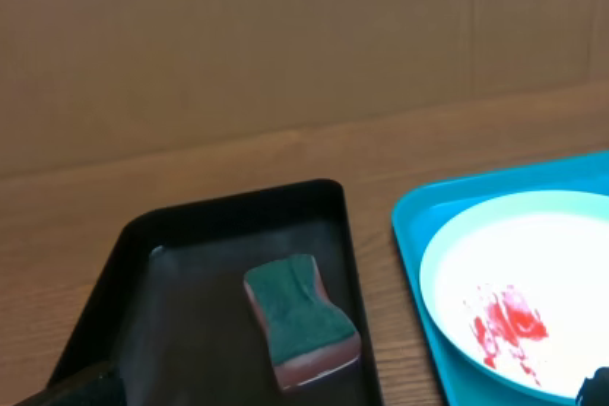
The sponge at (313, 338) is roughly 4.7 cm across.
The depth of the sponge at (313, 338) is 28.3 cm.
